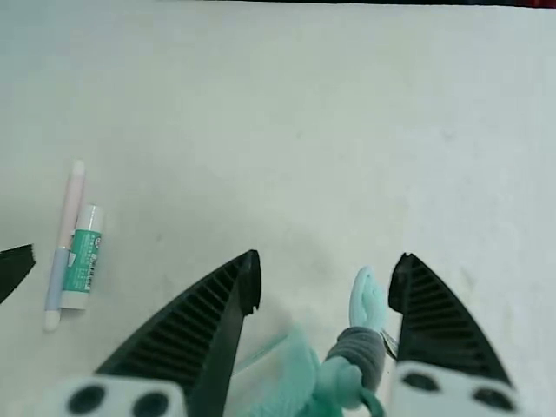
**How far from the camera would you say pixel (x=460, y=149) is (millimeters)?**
It's roughly 303 millimeters from the lens.

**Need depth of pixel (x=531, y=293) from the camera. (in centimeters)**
Maybe 27.9 centimeters.

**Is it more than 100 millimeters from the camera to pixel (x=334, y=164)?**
Yes

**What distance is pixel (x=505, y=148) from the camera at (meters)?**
0.301 meters from the camera.

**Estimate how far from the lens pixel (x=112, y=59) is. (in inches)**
Depth: 13.6 inches.

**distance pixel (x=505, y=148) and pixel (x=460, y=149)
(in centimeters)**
About 3.4 centimeters apart.

